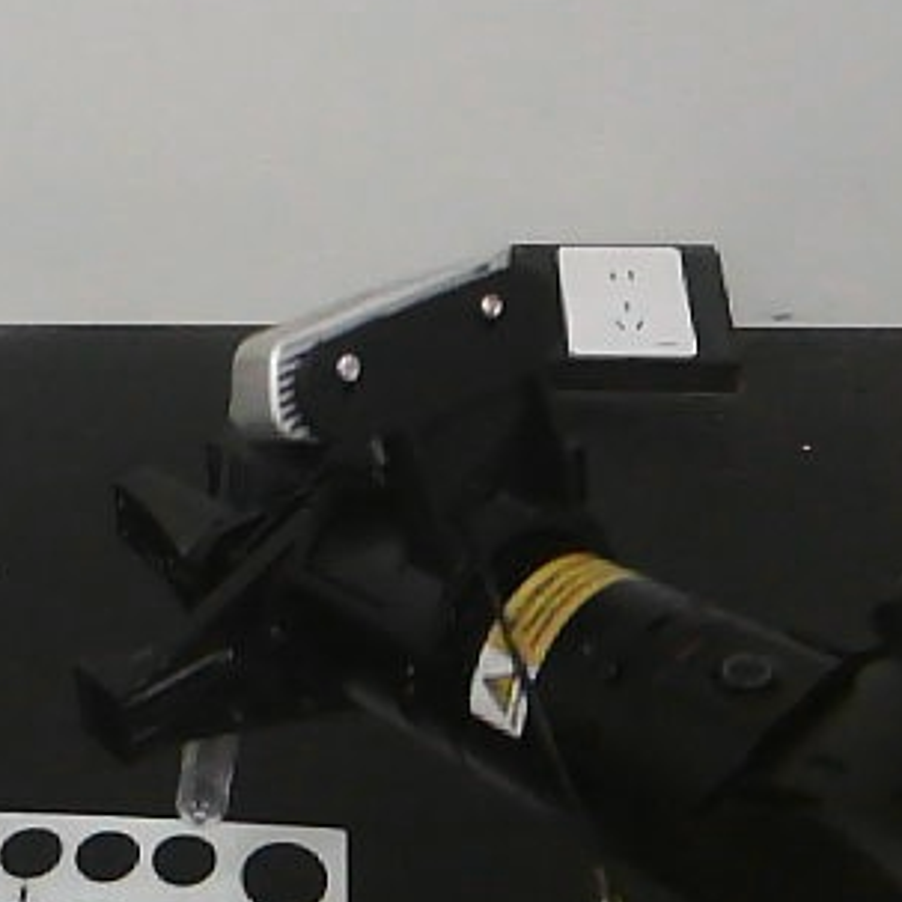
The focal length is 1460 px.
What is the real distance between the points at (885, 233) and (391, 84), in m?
0.38
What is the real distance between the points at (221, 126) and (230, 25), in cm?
7.2
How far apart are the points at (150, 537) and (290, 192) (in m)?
0.63
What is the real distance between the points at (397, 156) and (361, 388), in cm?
71.4
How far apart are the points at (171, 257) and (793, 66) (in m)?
0.45
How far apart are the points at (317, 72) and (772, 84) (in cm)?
31.2
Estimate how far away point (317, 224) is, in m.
1.04
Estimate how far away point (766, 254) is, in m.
1.06
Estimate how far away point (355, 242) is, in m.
1.05
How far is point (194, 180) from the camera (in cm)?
103.8
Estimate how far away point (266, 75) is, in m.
1.00
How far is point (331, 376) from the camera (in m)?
0.32
